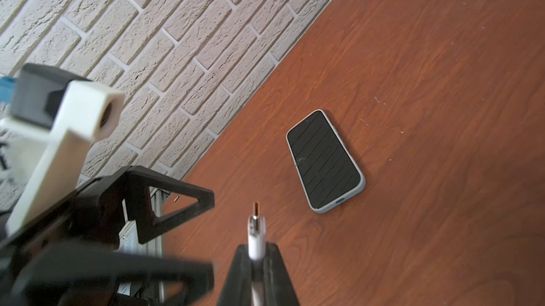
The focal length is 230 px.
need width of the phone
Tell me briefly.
The span of the phone from edge to edge is 74 mm.

